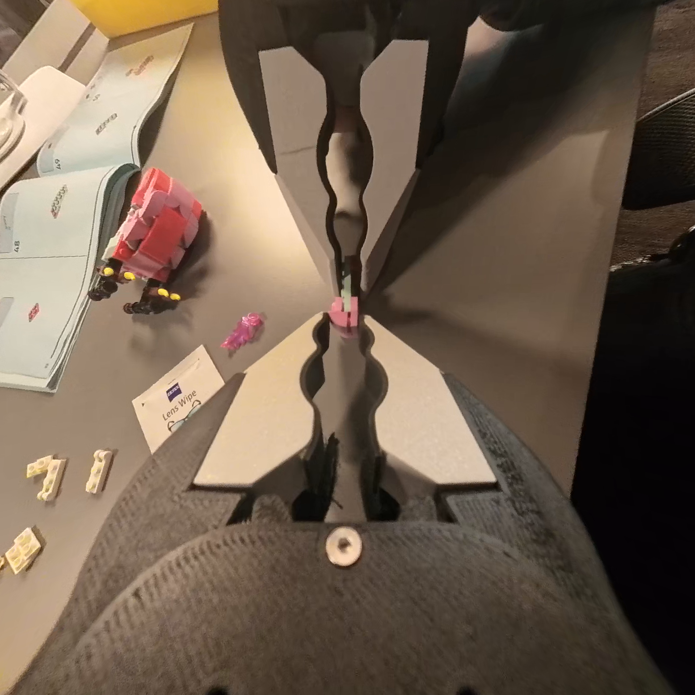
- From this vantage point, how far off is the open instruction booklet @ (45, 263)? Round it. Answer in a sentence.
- It's roughly 24 centimeters from the lens.
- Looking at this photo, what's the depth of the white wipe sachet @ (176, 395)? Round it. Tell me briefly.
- 17 centimeters, roughly.
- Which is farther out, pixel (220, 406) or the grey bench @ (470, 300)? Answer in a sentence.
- I'd go with the grey bench @ (470, 300).
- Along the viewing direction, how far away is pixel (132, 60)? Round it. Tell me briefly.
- Maybe 32 centimeters.
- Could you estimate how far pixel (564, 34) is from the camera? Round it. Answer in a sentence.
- It's about 18 centimeters away.
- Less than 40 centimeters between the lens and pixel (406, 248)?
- Yes.
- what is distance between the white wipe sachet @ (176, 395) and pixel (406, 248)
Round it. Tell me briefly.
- Just about 16 centimeters.
